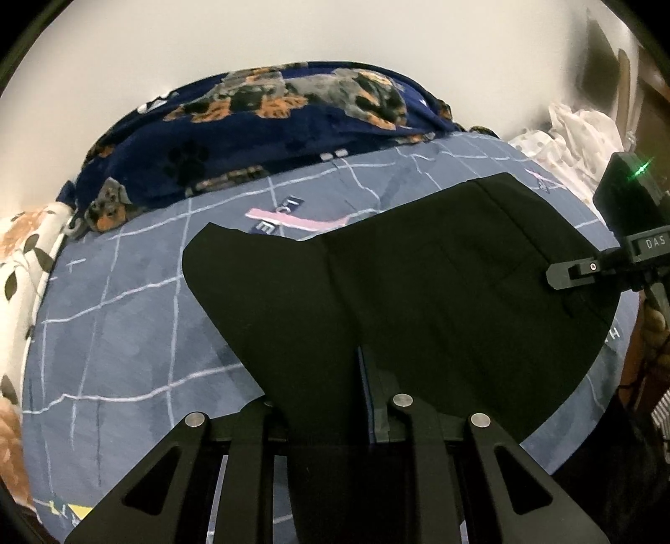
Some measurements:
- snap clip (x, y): Not in frame
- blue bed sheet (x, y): <126, 318>
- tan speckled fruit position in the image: Tan speckled fruit not found
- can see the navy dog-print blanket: YES
